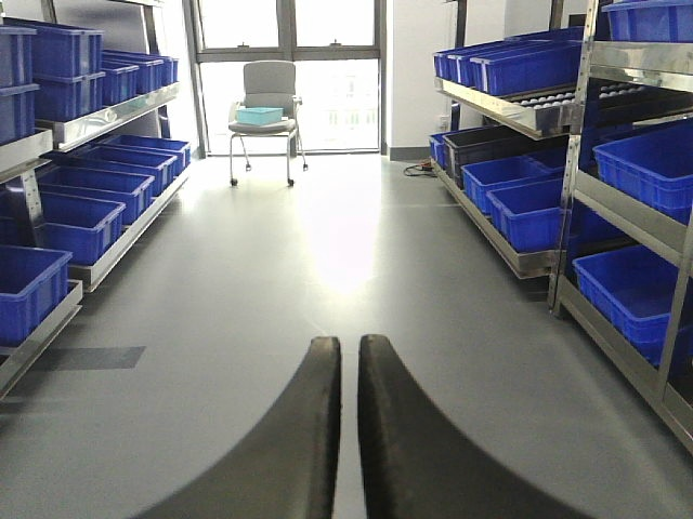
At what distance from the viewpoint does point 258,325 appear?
207.5 cm

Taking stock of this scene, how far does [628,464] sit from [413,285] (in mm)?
1142

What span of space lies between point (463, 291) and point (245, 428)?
1143 mm

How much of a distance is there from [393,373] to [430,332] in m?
1.946

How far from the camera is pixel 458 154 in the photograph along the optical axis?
2.929m

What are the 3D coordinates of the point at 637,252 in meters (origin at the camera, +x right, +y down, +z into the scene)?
(0.986, 0.036, 1.830)

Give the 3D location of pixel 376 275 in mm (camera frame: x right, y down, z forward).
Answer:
(141, 154, 2476)

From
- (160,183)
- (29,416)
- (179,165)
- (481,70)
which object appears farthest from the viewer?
(179,165)

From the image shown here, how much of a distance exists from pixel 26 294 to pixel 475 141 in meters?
2.392

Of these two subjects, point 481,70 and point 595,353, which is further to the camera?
point 481,70

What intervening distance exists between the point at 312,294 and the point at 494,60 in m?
1.270

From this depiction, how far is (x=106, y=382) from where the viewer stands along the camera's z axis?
1.752 meters

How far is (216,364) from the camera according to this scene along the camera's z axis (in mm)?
1829

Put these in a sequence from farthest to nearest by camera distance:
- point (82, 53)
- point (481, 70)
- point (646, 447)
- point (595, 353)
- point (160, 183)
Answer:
point (160, 183)
point (481, 70)
point (82, 53)
point (595, 353)
point (646, 447)

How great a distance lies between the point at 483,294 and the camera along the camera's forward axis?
2.263m

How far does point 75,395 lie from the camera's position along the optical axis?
1.691m

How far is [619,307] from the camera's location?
1.567 m

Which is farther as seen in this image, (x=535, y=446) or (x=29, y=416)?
(x=29, y=416)

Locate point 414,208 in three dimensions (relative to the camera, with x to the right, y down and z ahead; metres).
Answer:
(0.433, -0.214, 3.391)

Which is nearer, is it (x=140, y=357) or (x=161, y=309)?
(x=140, y=357)

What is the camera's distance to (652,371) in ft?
4.717

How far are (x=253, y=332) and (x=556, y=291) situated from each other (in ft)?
3.785

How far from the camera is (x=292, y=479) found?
0.065 metres
